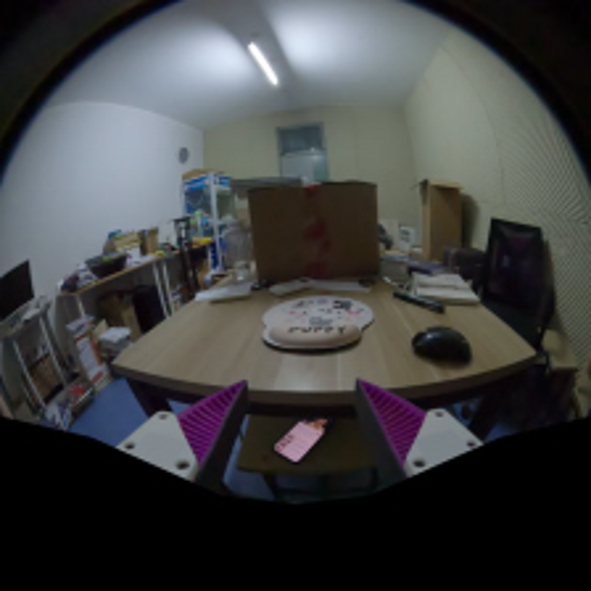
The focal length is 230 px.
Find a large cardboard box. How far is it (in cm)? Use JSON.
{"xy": [325, 230], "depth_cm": 71.5}
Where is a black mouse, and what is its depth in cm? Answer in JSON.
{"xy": [441, 344], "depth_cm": 28.0}
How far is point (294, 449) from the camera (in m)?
0.428
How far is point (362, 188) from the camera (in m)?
0.668
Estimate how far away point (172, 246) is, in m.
2.604
